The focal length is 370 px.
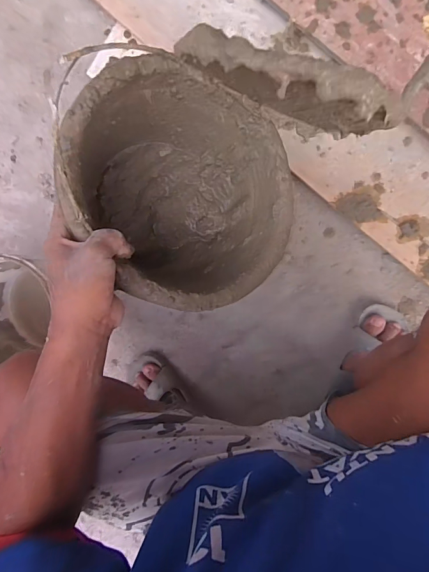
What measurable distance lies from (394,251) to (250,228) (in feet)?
0.79

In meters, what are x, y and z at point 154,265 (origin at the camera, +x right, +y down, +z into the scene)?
(-0.080, -0.027, 0.489)

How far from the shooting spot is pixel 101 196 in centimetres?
46.3

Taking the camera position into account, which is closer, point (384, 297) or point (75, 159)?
point (75, 159)

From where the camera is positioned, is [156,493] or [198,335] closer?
[156,493]

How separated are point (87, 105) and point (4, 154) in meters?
0.49

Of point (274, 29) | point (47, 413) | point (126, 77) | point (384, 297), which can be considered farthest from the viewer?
point (384, 297)

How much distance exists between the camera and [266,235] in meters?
0.44

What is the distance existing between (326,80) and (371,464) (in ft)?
0.87

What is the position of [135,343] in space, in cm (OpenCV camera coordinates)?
(-16.2, 11.7, 75.9)

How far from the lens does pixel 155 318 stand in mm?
786

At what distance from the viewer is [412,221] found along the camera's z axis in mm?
539

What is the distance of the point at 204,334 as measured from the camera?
0.71 meters

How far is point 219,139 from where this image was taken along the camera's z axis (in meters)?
0.45

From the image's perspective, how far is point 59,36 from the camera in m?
0.60

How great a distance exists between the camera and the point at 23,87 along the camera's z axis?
2.146 feet

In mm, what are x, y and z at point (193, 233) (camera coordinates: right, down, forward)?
(-29, -72, 503)

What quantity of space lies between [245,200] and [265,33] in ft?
0.82

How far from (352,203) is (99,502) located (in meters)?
0.50

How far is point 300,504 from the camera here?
0.916ft

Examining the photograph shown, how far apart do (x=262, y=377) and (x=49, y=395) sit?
457 millimetres

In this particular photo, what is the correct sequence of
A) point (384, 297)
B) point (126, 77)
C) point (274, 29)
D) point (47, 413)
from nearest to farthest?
1. point (47, 413)
2. point (126, 77)
3. point (274, 29)
4. point (384, 297)

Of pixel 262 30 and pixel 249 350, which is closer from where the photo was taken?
pixel 262 30
